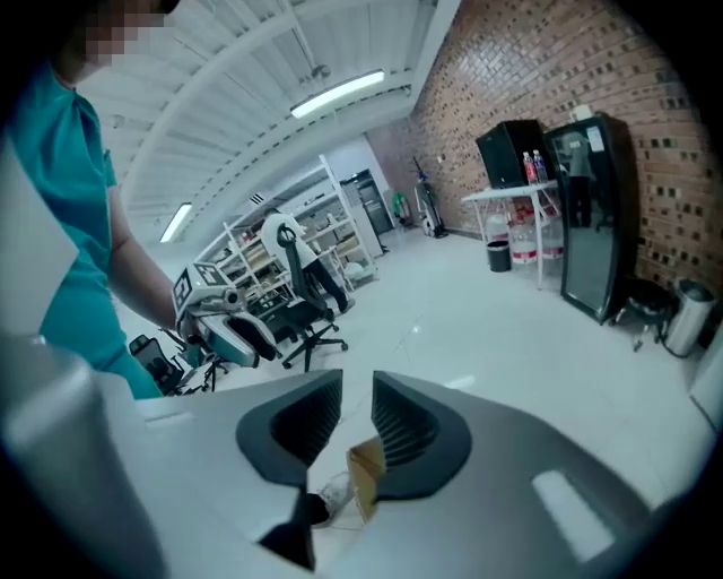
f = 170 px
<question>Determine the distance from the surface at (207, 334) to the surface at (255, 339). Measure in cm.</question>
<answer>Approximately 6.1 centimeters</answer>
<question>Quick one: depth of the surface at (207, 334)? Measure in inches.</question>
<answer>Approximately 6.0 inches</answer>
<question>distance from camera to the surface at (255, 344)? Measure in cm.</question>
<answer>Approximately 19.6 centimeters</answer>
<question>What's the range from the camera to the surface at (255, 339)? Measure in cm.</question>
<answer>Approximately 19.6 centimeters</answer>
